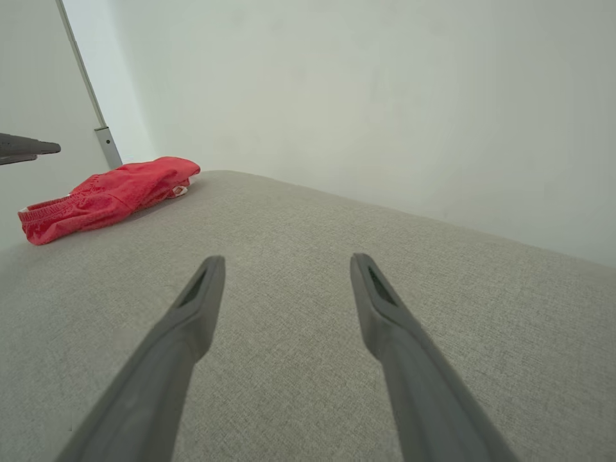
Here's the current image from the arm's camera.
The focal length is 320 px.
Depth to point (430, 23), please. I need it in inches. 17.3
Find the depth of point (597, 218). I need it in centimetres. 39.5
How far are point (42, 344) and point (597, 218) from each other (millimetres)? 603
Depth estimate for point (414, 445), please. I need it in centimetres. 6.0
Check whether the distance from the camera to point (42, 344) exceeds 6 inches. yep
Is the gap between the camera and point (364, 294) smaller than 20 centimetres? yep
